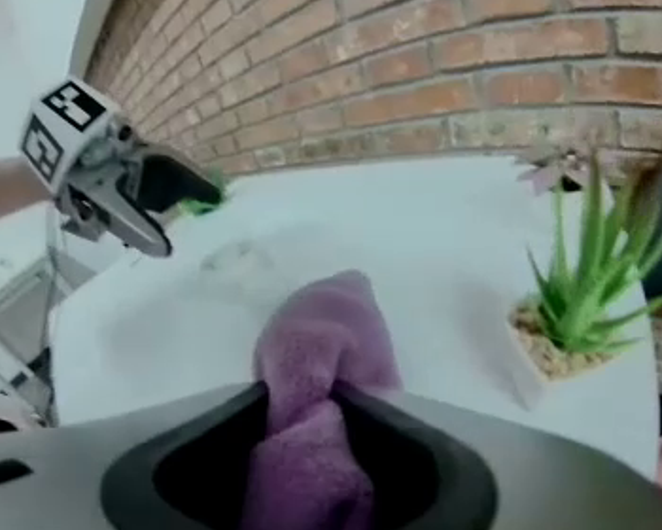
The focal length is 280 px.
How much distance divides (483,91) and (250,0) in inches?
18.26

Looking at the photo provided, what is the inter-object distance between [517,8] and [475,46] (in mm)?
76

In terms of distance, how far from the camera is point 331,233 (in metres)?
0.356

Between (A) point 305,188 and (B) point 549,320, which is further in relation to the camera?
(A) point 305,188

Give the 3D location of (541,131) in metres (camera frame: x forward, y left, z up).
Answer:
(0.331, -0.300, 0.179)

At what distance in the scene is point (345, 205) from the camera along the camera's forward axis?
16.13 inches

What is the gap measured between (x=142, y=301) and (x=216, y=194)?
20.6cm

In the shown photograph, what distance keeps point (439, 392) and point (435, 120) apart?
1.328 feet

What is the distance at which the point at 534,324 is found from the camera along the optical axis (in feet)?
0.405

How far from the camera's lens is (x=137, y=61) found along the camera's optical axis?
0.704m

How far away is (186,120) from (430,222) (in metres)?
0.829

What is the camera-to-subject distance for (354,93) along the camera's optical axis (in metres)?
0.450

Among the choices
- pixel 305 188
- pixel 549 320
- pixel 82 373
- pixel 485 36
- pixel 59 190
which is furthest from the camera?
pixel 305 188

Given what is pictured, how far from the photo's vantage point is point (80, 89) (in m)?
0.180

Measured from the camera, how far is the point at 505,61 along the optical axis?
11.78 inches

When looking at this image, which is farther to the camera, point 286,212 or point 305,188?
point 305,188

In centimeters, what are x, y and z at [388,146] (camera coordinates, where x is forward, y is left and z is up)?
(48.3, -10.6, 21.0)

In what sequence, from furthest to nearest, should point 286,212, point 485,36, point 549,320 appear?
point 286,212 → point 485,36 → point 549,320

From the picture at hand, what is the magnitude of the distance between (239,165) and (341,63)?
0.443m

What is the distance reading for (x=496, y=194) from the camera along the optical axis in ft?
1.011

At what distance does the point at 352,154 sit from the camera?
1.756ft

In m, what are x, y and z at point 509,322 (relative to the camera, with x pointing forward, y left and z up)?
(0.131, -0.088, -0.029)

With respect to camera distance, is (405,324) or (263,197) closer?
(405,324)
